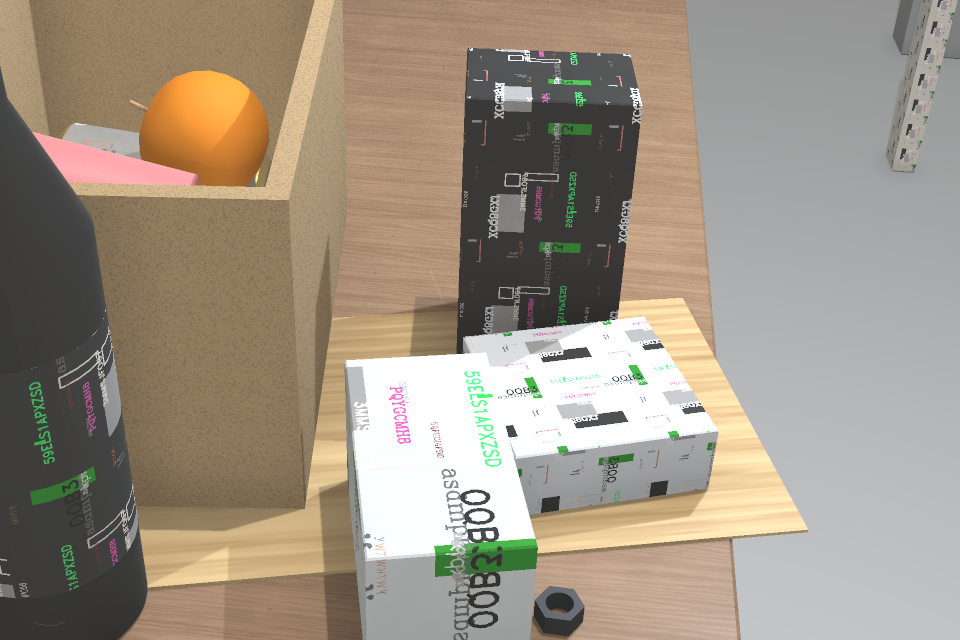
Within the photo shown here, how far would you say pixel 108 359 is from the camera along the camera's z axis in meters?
0.490

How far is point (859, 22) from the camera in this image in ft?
11.400

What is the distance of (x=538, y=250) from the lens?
0.683 metres

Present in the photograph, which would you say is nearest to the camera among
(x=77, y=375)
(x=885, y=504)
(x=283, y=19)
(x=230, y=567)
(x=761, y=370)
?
(x=77, y=375)

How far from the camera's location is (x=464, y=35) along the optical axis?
115.7cm

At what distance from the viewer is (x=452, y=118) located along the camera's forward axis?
1.006 meters

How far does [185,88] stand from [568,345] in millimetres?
245

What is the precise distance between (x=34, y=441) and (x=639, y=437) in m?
0.281

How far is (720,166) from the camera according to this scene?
2702 millimetres

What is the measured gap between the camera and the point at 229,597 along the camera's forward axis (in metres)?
0.570

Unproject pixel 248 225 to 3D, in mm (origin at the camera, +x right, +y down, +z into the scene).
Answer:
(-97, -40, 530)

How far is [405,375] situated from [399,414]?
0.029 metres

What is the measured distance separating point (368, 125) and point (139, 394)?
45.6 cm

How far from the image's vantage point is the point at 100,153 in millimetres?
632

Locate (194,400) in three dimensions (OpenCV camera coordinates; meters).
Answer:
(-0.131, 0.037, 0.580)

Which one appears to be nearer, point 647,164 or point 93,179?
point 93,179

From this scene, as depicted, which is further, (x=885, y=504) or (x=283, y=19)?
(x=885, y=504)
